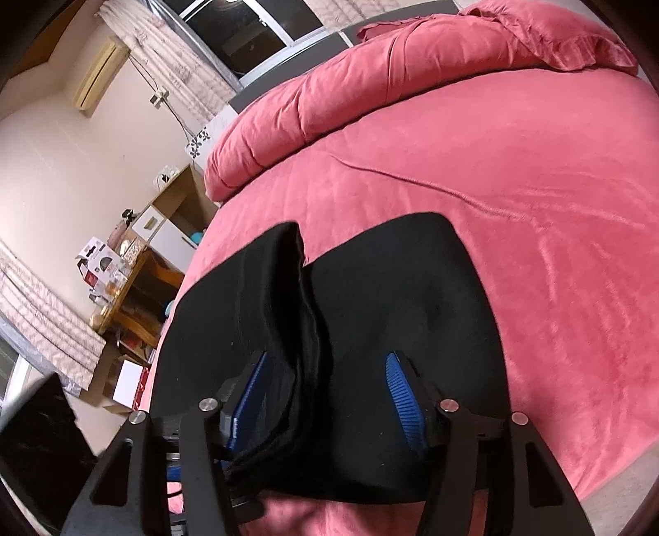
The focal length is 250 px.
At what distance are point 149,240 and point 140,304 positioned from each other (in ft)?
1.506

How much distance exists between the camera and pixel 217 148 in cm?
67.5

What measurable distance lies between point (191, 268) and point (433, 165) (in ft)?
2.019

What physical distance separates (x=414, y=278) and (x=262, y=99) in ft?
2.727

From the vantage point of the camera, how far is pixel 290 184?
488 mm

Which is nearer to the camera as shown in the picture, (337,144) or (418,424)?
(418,424)

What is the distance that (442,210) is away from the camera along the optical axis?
0.214m

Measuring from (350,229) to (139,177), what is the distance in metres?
2.551

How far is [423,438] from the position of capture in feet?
0.200

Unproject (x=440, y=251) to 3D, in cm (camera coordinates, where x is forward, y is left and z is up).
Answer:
(14.9, -7.1, 2.3)

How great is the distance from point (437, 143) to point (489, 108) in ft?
0.488

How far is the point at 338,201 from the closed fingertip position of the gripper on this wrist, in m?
0.252

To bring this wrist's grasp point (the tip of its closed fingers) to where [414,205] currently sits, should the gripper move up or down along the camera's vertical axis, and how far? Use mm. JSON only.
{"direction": "up", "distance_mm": 120}

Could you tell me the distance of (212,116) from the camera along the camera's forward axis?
148.1 cm

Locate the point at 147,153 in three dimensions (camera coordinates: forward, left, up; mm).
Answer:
(1658, 1660, 1229)

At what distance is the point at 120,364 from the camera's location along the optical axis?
3.769ft

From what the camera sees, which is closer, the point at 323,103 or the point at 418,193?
the point at 418,193

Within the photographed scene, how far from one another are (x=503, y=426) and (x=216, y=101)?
2153 mm

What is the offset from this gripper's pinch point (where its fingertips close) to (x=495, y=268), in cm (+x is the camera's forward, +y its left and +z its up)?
(2.8, -12.3, 5.0)

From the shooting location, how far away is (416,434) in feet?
0.213

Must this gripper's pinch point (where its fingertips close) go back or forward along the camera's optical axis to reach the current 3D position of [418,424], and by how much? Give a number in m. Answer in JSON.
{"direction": "back", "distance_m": 0.063}

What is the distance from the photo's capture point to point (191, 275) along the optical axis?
0.571m

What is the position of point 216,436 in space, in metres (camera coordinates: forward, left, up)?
(0.061, 0.033, -0.044)

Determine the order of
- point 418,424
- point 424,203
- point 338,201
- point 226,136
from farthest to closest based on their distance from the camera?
1. point 226,136
2. point 338,201
3. point 424,203
4. point 418,424

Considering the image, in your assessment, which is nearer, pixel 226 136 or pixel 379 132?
pixel 379 132

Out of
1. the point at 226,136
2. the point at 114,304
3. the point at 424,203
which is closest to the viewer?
the point at 424,203

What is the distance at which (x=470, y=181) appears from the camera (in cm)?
21.3
